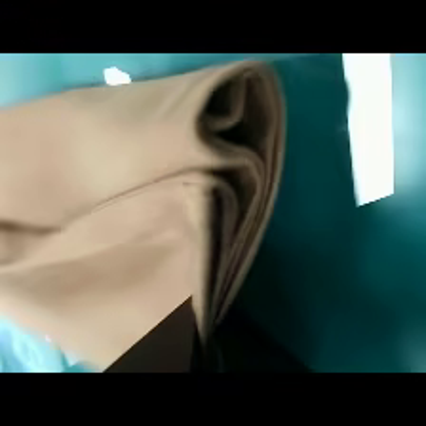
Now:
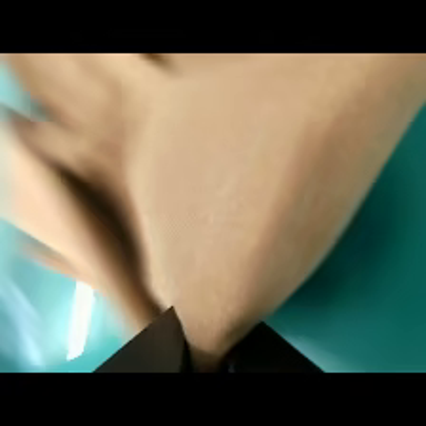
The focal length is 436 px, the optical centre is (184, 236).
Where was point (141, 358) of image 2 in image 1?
on the gripper
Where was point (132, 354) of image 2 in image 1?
on the gripper
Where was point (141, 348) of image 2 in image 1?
on the gripper
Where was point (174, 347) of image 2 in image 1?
on the gripper
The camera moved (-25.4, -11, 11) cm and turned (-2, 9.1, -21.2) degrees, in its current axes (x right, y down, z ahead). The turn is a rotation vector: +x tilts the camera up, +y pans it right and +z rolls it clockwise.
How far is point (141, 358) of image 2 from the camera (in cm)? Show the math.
Match in image 1: it moves with the camera, so can't triangulate
Estimated depth ≈ 11.1 cm
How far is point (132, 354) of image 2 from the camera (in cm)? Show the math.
Match in image 1: it moves with the camera, so can't triangulate
Estimated depth ≈ 11.3 cm
